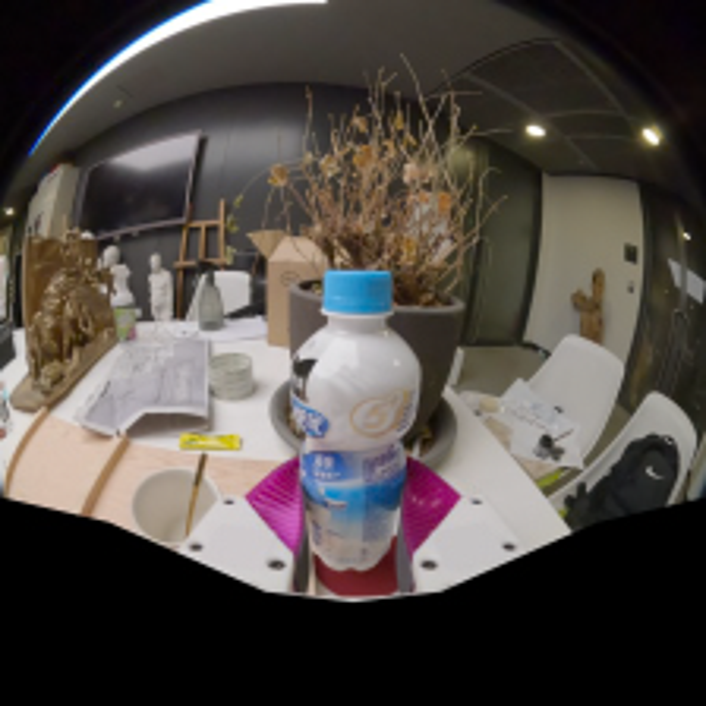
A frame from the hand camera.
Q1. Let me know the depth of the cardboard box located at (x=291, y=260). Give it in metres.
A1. I'd estimate 0.601 m.

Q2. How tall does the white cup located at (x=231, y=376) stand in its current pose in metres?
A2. Its top is 0.050 m up.

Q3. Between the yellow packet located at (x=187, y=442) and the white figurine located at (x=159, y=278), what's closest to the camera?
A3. The yellow packet is closer.

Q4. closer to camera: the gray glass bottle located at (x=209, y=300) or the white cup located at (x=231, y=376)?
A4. The white cup is closest.

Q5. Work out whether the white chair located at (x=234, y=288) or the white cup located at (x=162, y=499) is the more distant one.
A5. The white chair, by depth.

